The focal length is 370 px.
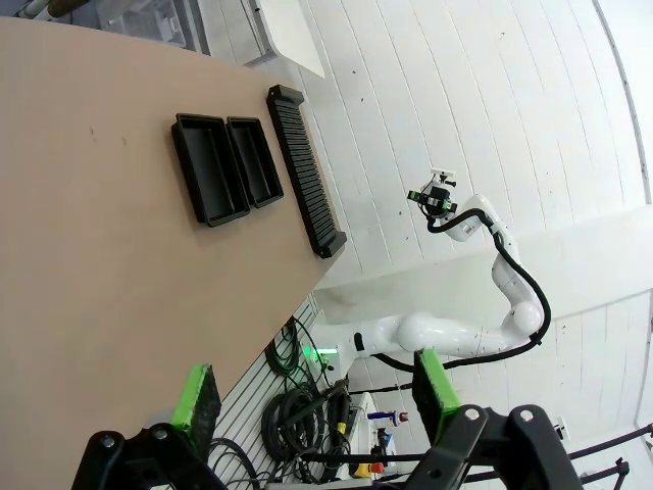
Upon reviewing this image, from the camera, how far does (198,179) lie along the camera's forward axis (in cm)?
54.9

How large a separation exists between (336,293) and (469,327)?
4.425ft

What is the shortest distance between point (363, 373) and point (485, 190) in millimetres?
1422

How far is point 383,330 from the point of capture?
42.79 inches

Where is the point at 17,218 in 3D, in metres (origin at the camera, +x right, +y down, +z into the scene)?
(-0.309, -0.031, 0.276)

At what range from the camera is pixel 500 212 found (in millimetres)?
2014

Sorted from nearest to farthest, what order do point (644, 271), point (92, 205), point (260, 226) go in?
1. point (92, 205)
2. point (260, 226)
3. point (644, 271)

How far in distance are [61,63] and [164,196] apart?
24.8cm

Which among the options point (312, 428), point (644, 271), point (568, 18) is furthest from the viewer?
point (644, 271)

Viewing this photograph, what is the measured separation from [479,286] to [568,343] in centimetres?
87.3

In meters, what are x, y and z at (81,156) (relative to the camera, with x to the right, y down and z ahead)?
(-0.294, -0.112, 0.365)

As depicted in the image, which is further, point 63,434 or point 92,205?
point 92,205

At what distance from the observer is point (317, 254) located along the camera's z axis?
3.263ft

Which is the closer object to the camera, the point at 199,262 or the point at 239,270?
the point at 199,262

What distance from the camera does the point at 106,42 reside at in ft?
1.357

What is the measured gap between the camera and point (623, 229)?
5.723 feet

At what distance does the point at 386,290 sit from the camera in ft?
7.170

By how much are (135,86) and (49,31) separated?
0.564ft

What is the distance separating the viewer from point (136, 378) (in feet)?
1.245

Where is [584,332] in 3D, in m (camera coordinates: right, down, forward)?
(1.731, 0.553, 2.005)

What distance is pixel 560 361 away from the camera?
2.115m

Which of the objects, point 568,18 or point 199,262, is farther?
point 568,18

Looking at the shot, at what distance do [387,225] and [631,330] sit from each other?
1.899 meters
